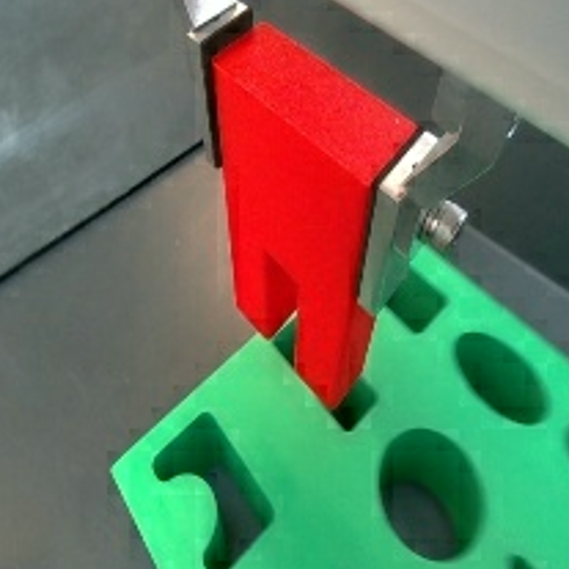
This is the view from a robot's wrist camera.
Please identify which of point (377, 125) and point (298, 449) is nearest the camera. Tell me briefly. Going with point (377, 125).
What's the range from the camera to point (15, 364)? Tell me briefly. Depth: 32 centimetres.
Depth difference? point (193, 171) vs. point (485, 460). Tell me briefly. It's 22 centimetres farther away.
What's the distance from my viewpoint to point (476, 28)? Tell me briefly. Point (476, 28) sits about 7 centimetres away.
